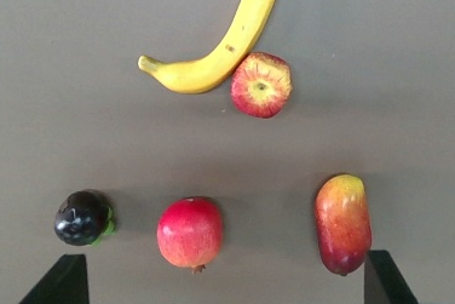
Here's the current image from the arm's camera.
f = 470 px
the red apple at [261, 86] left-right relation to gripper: right
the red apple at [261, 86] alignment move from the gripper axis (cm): right: 1.3 / up: 3.1
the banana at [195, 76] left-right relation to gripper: left
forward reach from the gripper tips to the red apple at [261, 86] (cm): 33.8
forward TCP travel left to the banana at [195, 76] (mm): 367
